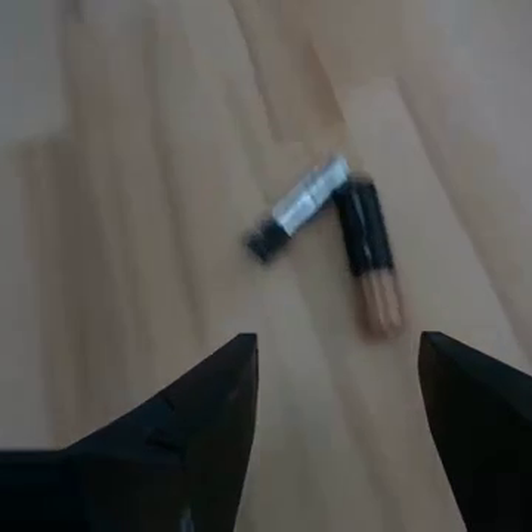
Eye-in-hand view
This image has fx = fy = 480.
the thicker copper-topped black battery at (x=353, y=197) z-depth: 16 cm.
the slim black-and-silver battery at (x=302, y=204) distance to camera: 16 cm.
